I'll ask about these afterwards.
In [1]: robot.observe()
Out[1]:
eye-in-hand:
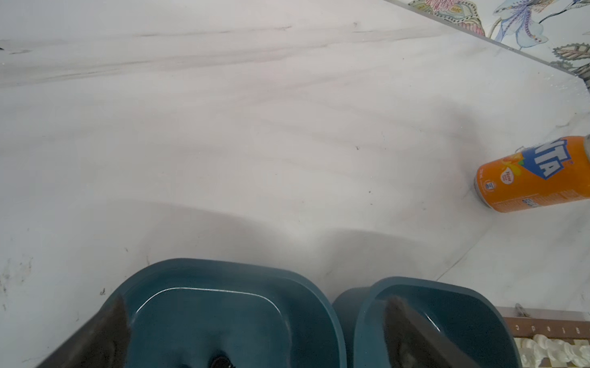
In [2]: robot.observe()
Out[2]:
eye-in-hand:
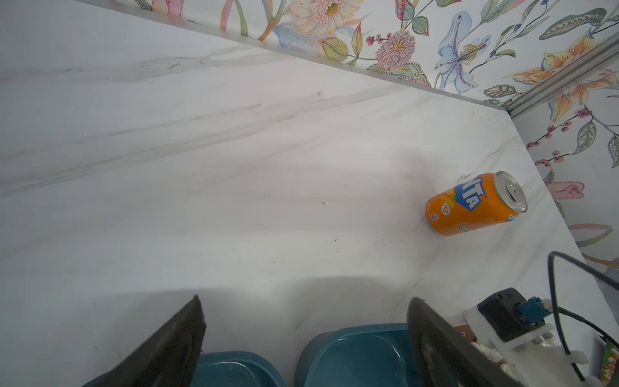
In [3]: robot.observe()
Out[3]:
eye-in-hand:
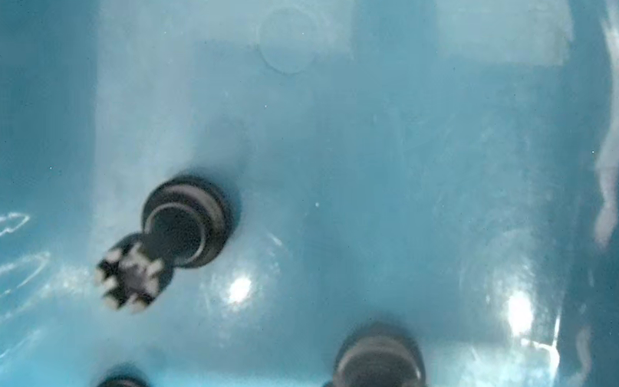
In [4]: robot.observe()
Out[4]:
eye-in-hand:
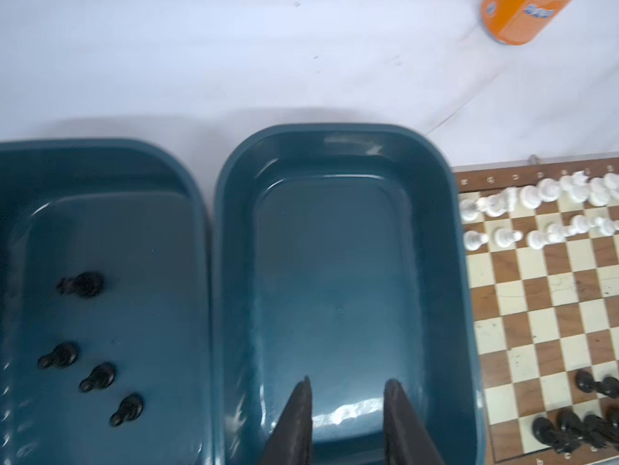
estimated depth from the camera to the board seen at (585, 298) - 251 mm
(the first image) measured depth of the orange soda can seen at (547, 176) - 345 mm
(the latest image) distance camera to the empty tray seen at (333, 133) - 213 mm
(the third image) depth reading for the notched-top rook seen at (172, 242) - 101 mm
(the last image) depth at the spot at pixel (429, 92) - 287 mm
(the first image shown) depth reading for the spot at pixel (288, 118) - 318 mm
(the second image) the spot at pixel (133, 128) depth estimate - 273 mm
